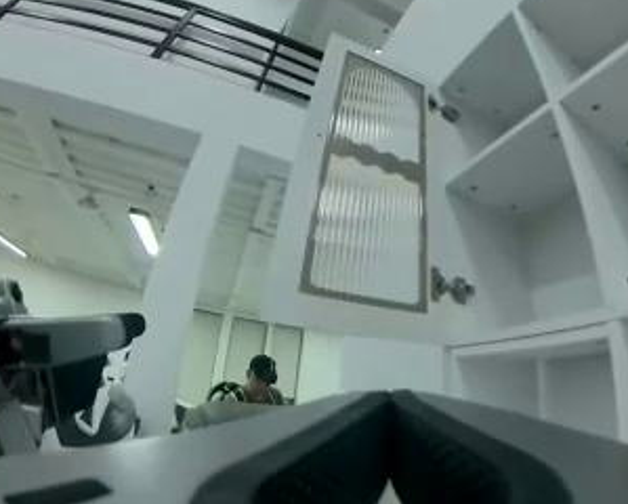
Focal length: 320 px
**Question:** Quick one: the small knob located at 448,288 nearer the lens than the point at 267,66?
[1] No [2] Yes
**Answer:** [2] Yes

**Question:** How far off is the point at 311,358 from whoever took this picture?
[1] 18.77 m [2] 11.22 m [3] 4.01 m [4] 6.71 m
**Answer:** [4] 6.71 m

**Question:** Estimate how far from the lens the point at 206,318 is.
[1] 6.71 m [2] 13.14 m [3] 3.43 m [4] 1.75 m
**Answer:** [1] 6.71 m

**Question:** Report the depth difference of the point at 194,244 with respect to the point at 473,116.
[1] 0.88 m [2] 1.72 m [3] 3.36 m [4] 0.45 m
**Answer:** [1] 0.88 m

